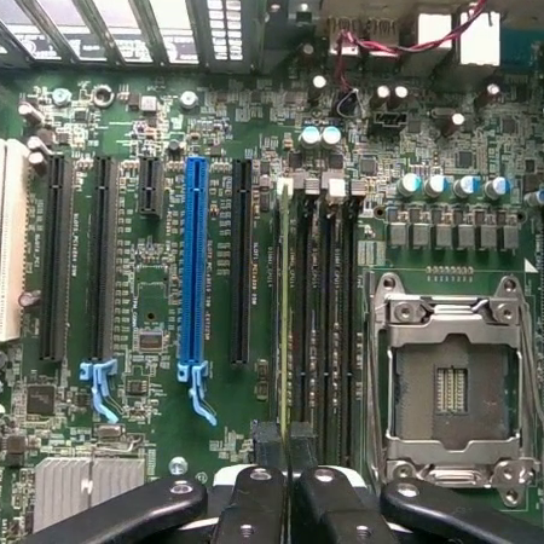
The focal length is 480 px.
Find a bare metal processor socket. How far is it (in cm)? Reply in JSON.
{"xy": [453, 374], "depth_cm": 21.3}
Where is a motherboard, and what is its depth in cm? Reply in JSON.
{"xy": [152, 314], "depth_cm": 21.2}
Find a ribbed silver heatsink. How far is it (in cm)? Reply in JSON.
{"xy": [86, 485], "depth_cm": 20.0}
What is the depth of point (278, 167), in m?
0.22
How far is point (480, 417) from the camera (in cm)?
21.1
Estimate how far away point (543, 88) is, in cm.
22.5
